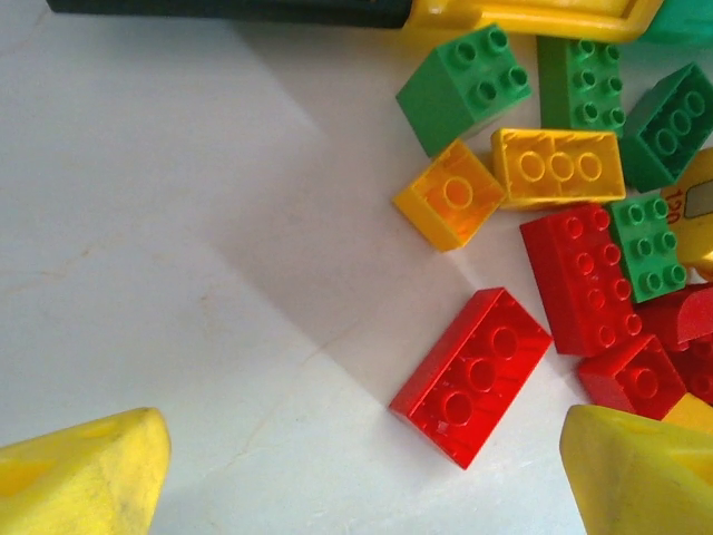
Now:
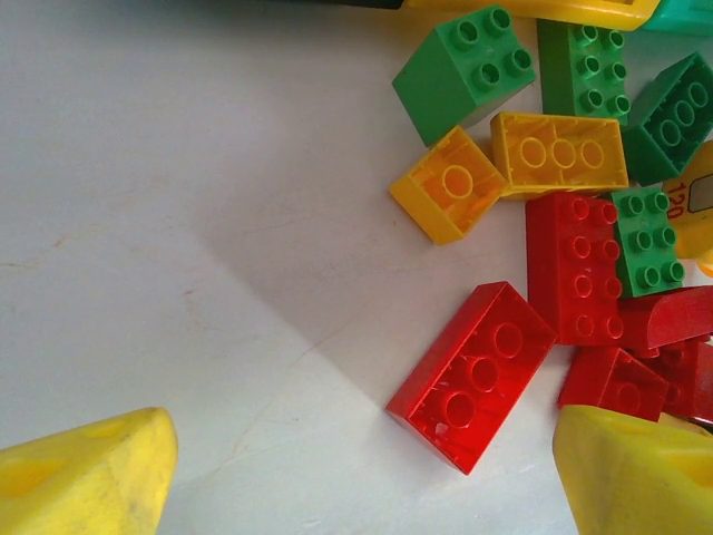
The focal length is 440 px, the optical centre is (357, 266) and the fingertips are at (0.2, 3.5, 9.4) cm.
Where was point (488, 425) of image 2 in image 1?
[485, 423]
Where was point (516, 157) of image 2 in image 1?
[515, 171]
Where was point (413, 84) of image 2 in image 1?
[416, 99]
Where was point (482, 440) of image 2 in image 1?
[480, 437]
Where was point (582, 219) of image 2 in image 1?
[582, 227]
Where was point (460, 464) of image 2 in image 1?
[459, 459]
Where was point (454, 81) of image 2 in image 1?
[454, 98]
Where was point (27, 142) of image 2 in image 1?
[55, 160]
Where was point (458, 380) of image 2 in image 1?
[457, 380]
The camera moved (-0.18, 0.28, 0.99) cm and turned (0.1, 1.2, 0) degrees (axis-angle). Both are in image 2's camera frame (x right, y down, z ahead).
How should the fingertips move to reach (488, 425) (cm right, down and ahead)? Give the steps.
Match in image 1: (485, 423)
Lens distortion: small
Corrected for the turn = (485, 423) rotated by (-0.1, -1.2, 0) degrees = (475, 423)
Parallax in x = 475 - 488 = -13 px
Pixels from centre = 475 - 357 = 118 px
Depth = (focal length * move right - pixels from centre * move ahead) / parallax = (440 * (-0.18) - 118 * 0.99) / (-13) = (-79.2 - 116.82) / (-13) = -196.02 / (-13) = 15.1 cm
Right of the camera = (x - centre x) * depth / focal length = (488 - 357) * 15.1 / 440 = 4.5 cm
Down from the camera = (y - centre y) * depth / focal length = (425 - 266) * 15.1 / 440 = 5.5 cm
Offset = (right, down, depth) - fingertips = (4.5, 5.5, 15.1) - (0.2, 3.5, 9.4) = (4.3, 2.0, 5.7) cm
Would the fingertips close on that exact spot? no
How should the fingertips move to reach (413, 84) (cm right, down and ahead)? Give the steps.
Match in image 1: (416, 99)
Lens distortion: small
Corrected for the turn = (416, 99) rotated by (-0.1, -1.2, 0) degrees = (407, 100)
Parallax in y = 100 - 84 = 16 px
Pixels from centre = 100 - 266 = -166 px
Depth = (focal length * move down - pixels from centre * move ahead) / parallax = (440 * 0.28 - (-166) * 0.99) / 16 = (123.2 - (-164.34)) / 16 = 287.54 / 16 = 18.0 cm
Right of the camera = (x - centre x) * depth / focal length = (413 - 357) * 18.0 / 440 = 2.3 cm
Down from the camera = (y - centre y) * depth / focal length = (84 - 266) * 18.0 / 440 = -7.4 cm
Offset = (right, down, depth) - fingertips = (2.3, -7.4, 18.0) - (0.2, 3.5, 9.4) = (2.1, -10.9, 8.6) cm
Would the fingertips close on that exact spot? no
